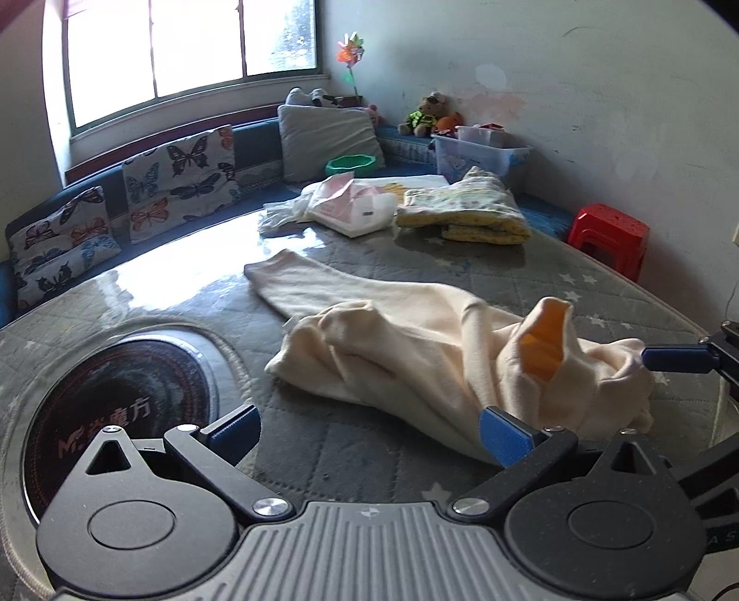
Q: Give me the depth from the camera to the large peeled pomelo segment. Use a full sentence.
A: I don't see the large peeled pomelo segment anywhere in the frame.
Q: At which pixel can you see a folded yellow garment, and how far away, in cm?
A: (467,211), 43.0 centimeters
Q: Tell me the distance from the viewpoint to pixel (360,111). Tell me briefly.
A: Pixel (360,111) appears at a camera distance of 184.2 centimeters.
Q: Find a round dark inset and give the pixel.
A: (116,407)
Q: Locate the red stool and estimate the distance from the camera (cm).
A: (610,238), 101.1 centimeters
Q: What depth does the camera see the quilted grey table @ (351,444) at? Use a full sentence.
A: The camera depth at the quilted grey table @ (351,444) is 22.5 centimeters.
